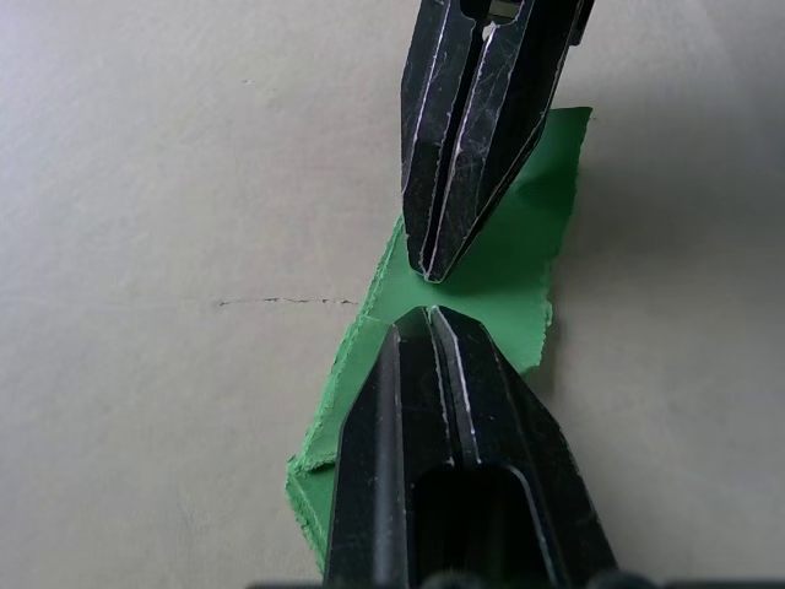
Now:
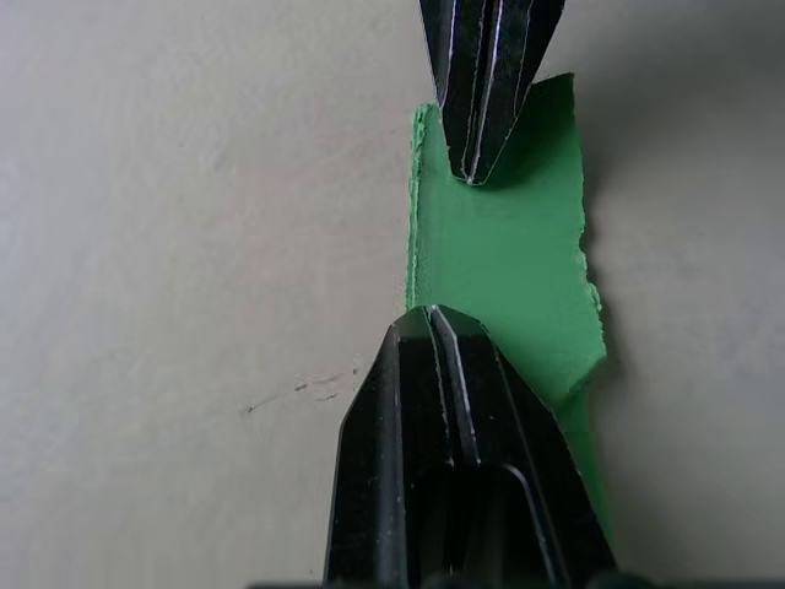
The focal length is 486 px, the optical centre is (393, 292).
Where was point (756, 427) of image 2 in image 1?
[669, 480]
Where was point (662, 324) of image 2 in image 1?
[614, 367]
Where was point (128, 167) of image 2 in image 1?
[200, 114]
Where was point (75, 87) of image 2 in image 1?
[181, 41]
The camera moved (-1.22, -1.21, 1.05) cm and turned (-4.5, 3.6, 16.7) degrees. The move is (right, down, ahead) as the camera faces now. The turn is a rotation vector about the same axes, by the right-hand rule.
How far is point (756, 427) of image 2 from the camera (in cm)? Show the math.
In image 1: (669, 480)
Lens distortion: small
With the camera's turn undone = (669, 480) rotated by (4.5, -3.6, -16.7) degrees = (660, 355)
Parallax in x = 660 - 756 = -96 px
Pixels from centre = 660 - 393 = 267 px
Depth = (focal length * move right - pixels from centre * move ahead) / parallax = (486 * (-1.22) - 267 * 1.05) / (-96) = (-592.92 - 280.35) / (-96) = -873.27 / (-96) = 9.1 cm
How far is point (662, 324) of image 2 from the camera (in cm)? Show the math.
In image 1: (614, 367)
Lens distortion: small
With the camera's turn undone = (614, 367) rotated by (4.5, -3.6, -16.7) degrees = (584, 267)
Parallax in x = 584 - 662 = -78 px
Pixels from centre = 584 - 393 = 191 px
Depth = (focal length * move right - pixels from centre * move ahead) / parallax = (486 * (-1.22) - 191 * 1.05) / (-78) = (-592.92 - 200.55) / (-78) = -793.47 / (-78) = 10.2 cm
